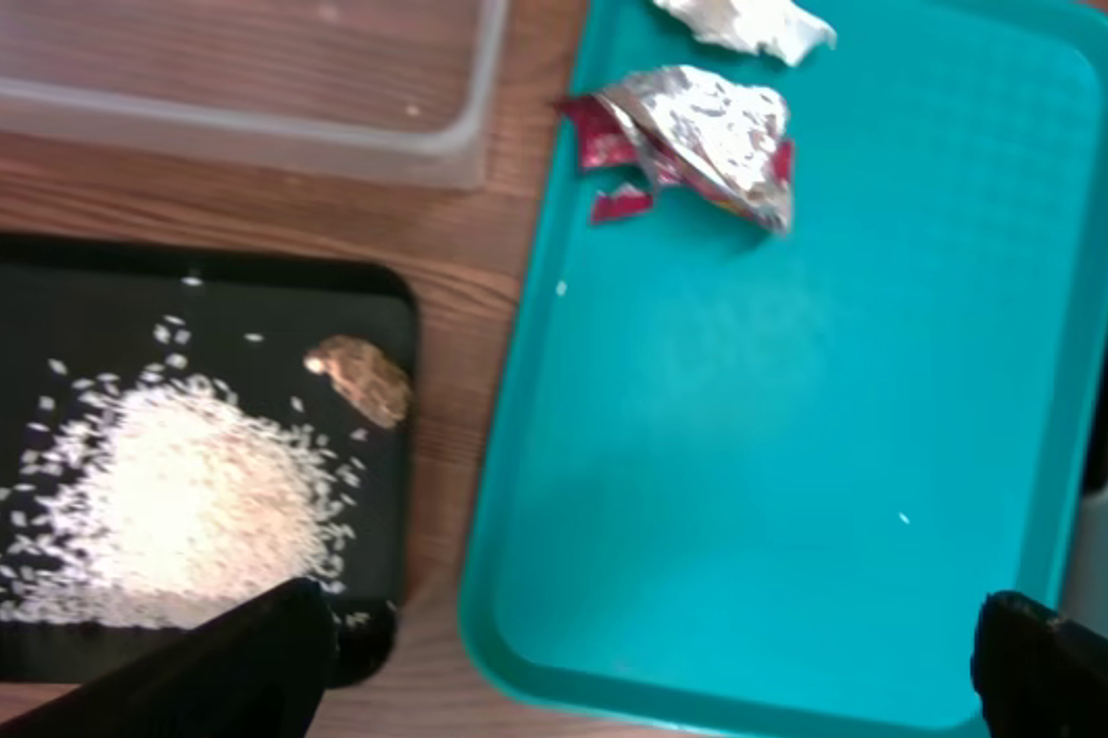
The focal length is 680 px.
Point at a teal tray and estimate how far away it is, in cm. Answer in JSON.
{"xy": [823, 417], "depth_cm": 35.4}
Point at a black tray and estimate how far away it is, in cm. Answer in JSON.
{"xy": [299, 292], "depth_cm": 32.5}
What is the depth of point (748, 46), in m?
0.329
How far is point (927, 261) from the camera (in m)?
0.361
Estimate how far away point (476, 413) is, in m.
0.338
